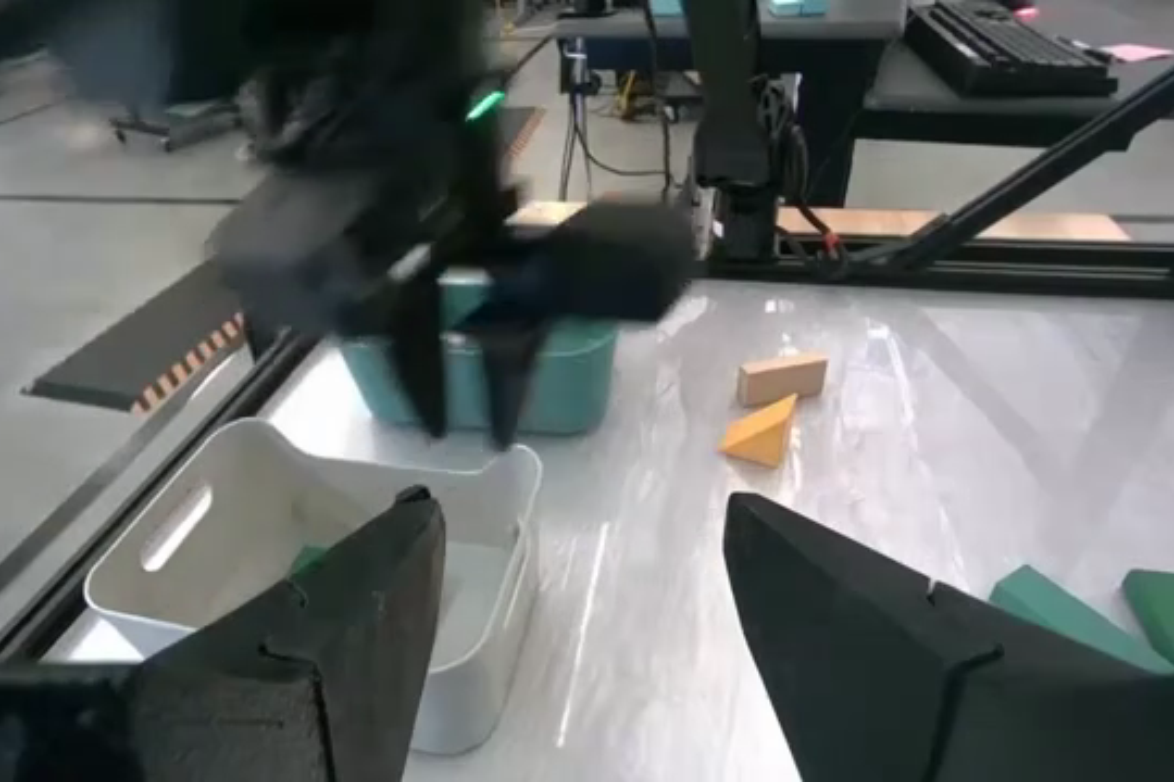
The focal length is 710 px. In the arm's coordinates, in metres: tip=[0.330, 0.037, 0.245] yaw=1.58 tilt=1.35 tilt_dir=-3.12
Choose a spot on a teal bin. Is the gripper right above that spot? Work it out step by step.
Teal bin: at (568, 394)
Spot straight below the gripper: below the picture
Offset right in the picture ≈ 0.009 m
Offset up in the picture ≈ 0.334 m
Picture right, in the arm's axes = (cos(yaw), sin(yaw)) = (cos(1.58), sin(1.58)) = (-0.009, 1.000)
Picture up, in the arm's axes = (-sin(yaw), cos(yaw)) = (-1.000, -0.009)
Move = offset right · picture right + offset up · picture up = 0.009 · (-0.009, 1.000) + 0.334 · (-1.000, -0.009) = (-0.334, 0.006) m
Target = tip + move = (0.330, 0.037) + (-0.334, 0.006) = (-0.004, 0.043) m
Length of the move = √((-0.334)² + 0.006²) = 0.334 m
Lined up (within 0.02 m)? 0.334 ≥ 0.02, so no
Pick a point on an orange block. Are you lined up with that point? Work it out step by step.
Orange block: at (757, 435)
Spot straight below the gripper: below the picture
Offset right in the picture ≈ 0.136 m
Offset up in the picture ≈ 0.307 m
Picture right, in the arm's axes = (cos(yaw), sin(yaw)) = (cos(1.58), sin(1.58)) = (-0.009, 1.000)
Picture up, in the arm's axes = (-sin(yaw), cos(yaw)) = (-1.000, -0.009)
Move = offset right · picture right + offset up · picture up = 0.136 · (-0.009, 1.000) + 0.307 · (-1.000, -0.009) = (-0.308, 0.133) m
Target = tip + move = (0.330, 0.037) + (-0.308, 0.133) = (0.022, 0.170) m
Length of the move = √((-0.308)² + 0.133²) = 0.335 m
Lined up (within 0.02 m)? 0.335 ≥ 0.02, so no
